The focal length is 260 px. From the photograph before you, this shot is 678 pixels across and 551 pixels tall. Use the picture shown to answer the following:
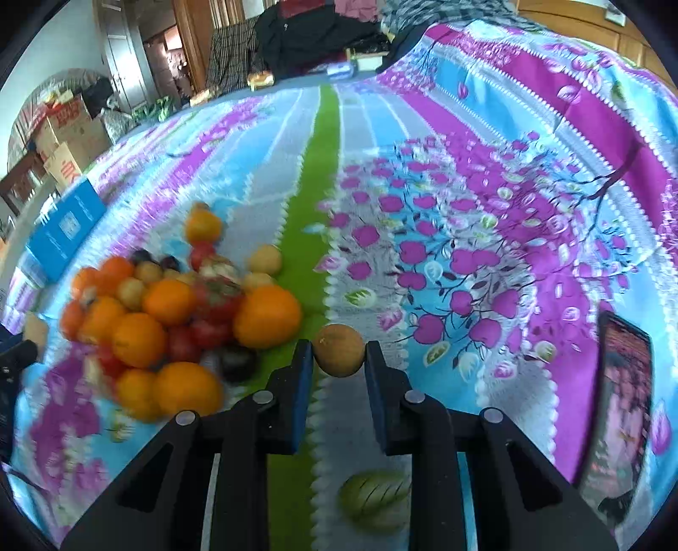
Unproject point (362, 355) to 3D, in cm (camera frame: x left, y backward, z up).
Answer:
(-1.1, -11.7, -3.4)

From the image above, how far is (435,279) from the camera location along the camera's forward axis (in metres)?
0.16

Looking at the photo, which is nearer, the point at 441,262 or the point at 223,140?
the point at 441,262

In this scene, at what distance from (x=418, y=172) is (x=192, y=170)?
0.33 metres

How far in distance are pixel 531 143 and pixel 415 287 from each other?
30.6 centimetres

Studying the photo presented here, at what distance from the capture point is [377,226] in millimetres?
202

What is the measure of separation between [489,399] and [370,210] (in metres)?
0.17

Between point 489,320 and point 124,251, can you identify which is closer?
point 489,320

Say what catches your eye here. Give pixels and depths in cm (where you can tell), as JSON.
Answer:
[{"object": "dark phone", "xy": [619, 399]}, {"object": "big orange", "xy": [267, 316], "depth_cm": 13.7}, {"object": "small brown round fruit", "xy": [339, 350], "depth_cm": 11.6}]

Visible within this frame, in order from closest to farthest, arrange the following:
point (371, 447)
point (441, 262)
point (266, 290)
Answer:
point (371, 447), point (266, 290), point (441, 262)

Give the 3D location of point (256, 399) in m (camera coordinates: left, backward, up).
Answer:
(0.027, -0.075, -0.038)

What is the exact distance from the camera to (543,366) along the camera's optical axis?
10.9 centimetres

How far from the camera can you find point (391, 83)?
22.37 inches

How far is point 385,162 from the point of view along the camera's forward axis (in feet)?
0.87

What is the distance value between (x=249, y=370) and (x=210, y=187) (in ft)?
0.82

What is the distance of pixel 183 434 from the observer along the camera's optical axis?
56 mm

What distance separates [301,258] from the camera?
18.9 cm

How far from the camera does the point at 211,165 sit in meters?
0.33
